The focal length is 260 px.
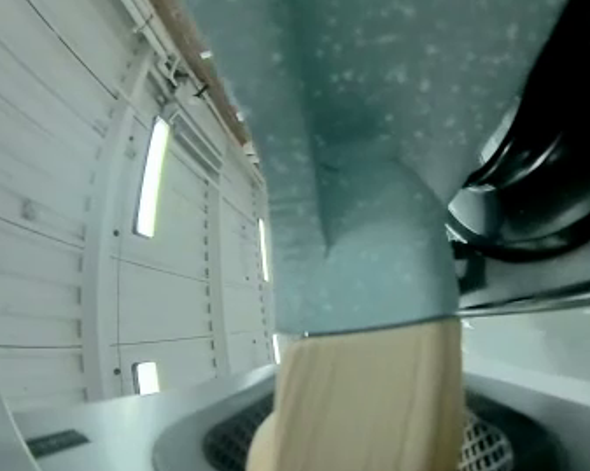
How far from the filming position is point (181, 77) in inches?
125.55

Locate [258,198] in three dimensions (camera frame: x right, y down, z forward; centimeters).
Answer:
(-87.2, -86.0, 633.1)

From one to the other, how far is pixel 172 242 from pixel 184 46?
2.437 meters

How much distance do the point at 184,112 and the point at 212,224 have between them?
1694 millimetres

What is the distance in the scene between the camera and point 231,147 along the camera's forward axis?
16.185 feet

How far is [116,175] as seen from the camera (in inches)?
89.18

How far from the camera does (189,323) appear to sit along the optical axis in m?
3.282

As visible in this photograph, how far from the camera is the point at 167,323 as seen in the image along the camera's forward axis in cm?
288.8

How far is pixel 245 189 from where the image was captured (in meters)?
5.841

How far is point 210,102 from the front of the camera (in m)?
3.857

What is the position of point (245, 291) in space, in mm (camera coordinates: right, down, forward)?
(-961, 1071, 5158)

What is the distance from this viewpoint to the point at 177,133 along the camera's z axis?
3.306 meters

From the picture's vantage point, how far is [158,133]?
255.7cm

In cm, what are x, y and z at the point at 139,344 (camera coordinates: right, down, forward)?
(-154.3, 101.7, 240.0)
